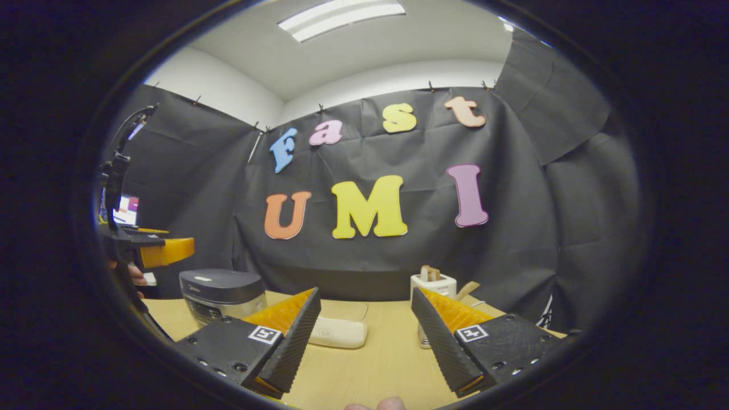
> What's the depth to the rice cooker near (221,293), in inches? Use a full sentence.
Looking through the camera, the rice cooker near (221,293) is about 12.2 in away.
> Which one is less deep in the scene, the white rice container near (338,332) or pixel (267,293)? Use a full sentence.
Looking at the white rice container near (338,332) and pixel (267,293), the camera sits closer to the white rice container near (338,332).
> What is the depth value of the toaster near (434,283), in inches? Use a full sentence.
The photo places the toaster near (434,283) at a depth of 21.3 in.
> what is distance of pixel (479,288) to the camera
Use inches. Use a full sentence.
The distance from the camera to pixel (479,288) is 26.3 in.
> Find the depth of pixel (229,132). Use inches. Use a full sentence.
In this image, the depth of pixel (229,132) is roughly 40.9 in.
> Let me know the depth of pixel (291,134). Use inches. Use a full sentence.
Pixel (291,134) lies at roughly 46.8 in from the camera.
